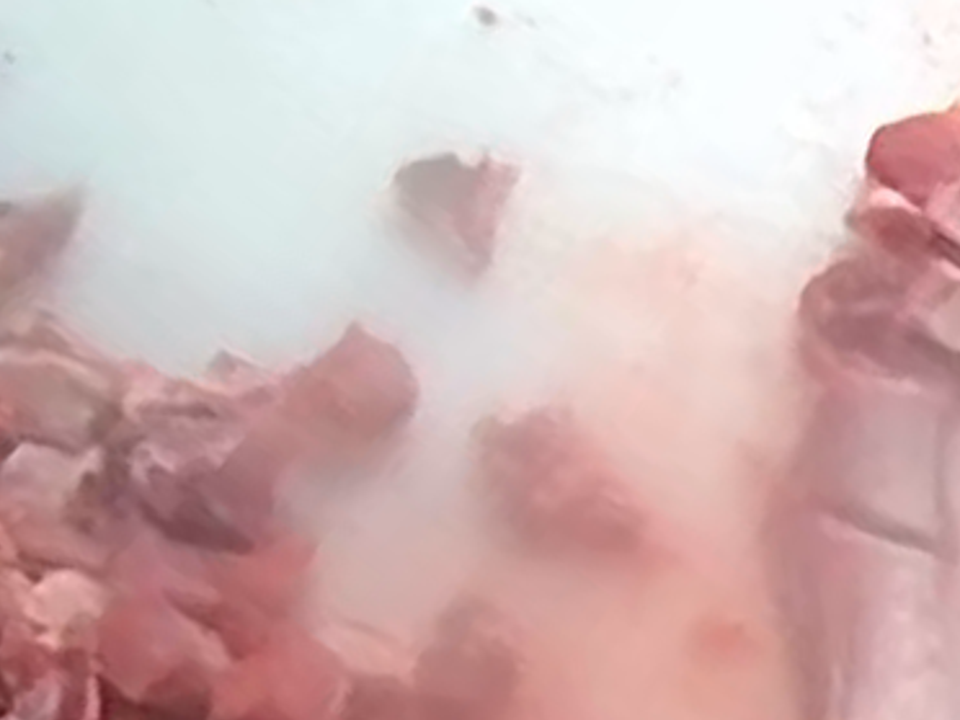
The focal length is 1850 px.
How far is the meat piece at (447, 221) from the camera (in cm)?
58.7
